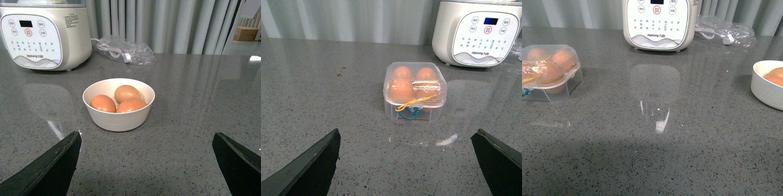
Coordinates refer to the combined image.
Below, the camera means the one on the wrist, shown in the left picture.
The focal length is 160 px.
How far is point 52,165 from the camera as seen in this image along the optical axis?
0.231ft

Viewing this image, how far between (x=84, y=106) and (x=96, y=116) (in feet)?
0.301

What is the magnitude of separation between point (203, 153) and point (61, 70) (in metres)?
0.430

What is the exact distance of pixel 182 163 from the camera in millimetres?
206

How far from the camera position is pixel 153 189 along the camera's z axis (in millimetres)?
177

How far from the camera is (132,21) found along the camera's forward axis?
0.613m

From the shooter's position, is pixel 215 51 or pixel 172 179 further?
pixel 215 51

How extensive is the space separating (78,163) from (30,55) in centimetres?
34.2

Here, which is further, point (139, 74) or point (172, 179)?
point (139, 74)

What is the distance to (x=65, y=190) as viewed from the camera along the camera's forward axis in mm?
83

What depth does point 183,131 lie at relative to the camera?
25.9cm

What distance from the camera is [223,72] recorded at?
0.491 metres

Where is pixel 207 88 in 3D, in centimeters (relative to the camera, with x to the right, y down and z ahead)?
(18.7, -2.8, 39.5)

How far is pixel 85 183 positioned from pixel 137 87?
18.3 cm

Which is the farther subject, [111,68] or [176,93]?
[111,68]

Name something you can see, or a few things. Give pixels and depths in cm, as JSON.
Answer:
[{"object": "white bowl", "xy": [118, 117], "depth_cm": 22.4}]

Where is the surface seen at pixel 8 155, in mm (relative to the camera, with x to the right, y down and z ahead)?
(-162, 74, 213)

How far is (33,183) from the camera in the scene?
0.197ft
